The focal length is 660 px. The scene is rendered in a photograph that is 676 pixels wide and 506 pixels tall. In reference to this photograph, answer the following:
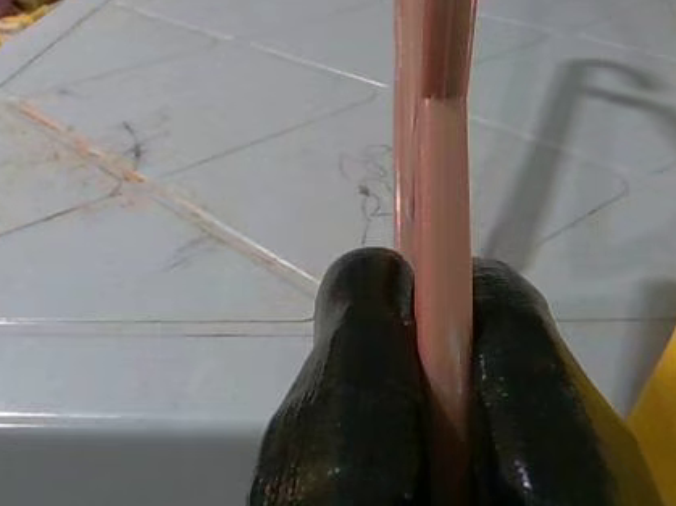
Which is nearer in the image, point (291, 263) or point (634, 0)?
point (291, 263)

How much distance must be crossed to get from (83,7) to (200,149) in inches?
9.34

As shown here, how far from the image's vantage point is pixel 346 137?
0.248 meters

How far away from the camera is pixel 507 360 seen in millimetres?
66

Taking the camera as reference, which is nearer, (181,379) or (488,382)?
(488,382)

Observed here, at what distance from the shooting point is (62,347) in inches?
6.49

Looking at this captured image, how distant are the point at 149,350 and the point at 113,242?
5.2cm

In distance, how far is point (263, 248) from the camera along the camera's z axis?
0.192m

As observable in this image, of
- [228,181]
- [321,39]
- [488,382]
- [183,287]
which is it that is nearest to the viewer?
[488,382]

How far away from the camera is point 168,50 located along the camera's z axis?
13.47 inches

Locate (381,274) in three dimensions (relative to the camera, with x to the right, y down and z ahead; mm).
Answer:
(5, 3, 82)

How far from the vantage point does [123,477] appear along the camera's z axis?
15.0cm

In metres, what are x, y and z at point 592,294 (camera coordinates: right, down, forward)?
(0.067, 0.011, 0.168)

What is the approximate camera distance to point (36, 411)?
148 mm

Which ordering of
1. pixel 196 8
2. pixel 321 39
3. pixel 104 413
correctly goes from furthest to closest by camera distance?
pixel 196 8
pixel 321 39
pixel 104 413

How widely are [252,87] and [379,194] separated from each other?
0.361 ft

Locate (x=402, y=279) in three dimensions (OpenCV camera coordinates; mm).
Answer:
(8, 3, 82)

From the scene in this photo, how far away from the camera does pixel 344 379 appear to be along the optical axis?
2.52 inches

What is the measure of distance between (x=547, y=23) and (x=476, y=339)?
1.072ft

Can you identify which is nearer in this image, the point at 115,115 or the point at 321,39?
the point at 115,115

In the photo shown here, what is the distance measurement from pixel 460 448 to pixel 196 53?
0.309m

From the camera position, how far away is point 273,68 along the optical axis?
31.4cm

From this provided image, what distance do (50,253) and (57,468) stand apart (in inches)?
2.81
